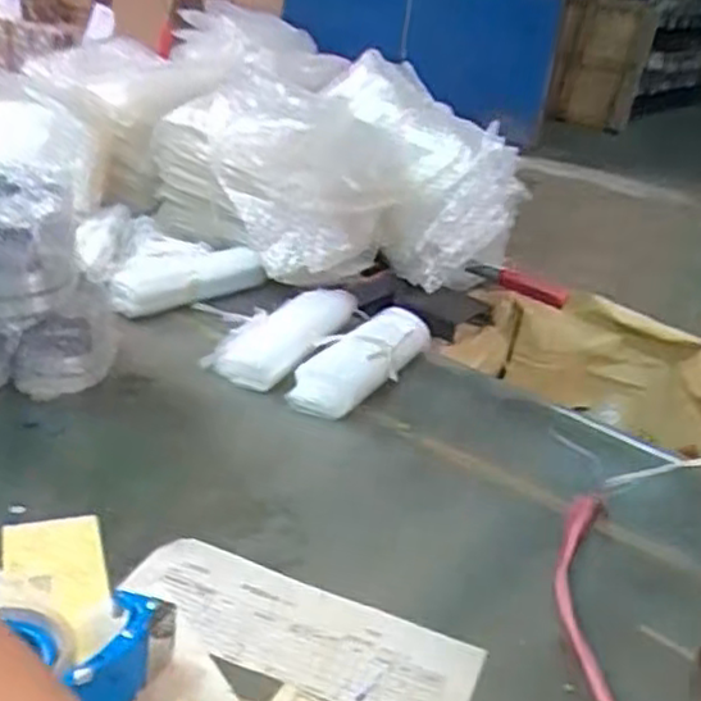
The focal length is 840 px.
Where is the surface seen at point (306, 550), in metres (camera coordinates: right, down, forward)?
(-0.039, 0.179, 0.750)

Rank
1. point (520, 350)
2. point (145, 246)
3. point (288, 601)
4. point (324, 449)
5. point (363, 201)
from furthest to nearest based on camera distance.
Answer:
1. point (520, 350)
2. point (145, 246)
3. point (363, 201)
4. point (324, 449)
5. point (288, 601)

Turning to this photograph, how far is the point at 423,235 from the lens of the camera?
4.602 feet

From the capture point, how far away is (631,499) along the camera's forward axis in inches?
33.18

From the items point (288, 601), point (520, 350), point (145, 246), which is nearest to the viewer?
point (288, 601)

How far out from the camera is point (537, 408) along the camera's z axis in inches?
40.72

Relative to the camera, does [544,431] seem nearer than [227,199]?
Yes

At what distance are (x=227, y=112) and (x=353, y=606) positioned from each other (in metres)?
0.844

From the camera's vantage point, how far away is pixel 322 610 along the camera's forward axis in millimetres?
698

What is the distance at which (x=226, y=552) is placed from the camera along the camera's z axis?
747mm

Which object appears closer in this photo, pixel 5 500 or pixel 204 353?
pixel 5 500

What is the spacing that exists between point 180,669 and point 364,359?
1.496 ft

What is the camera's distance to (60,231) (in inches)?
35.52

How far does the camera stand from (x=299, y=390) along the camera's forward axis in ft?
3.241

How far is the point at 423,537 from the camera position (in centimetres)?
79.5

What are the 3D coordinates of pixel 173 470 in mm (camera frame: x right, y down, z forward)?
(-178, 122, 849)

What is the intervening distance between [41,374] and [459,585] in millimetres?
521

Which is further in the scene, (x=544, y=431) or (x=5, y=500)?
(x=544, y=431)

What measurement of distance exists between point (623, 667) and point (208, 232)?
0.879 m

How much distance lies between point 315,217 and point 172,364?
0.271m

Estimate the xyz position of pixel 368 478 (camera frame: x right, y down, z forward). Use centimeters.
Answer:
(1.8, 13.2, 86.4)

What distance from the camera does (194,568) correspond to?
728 millimetres

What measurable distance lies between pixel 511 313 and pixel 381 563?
0.794m
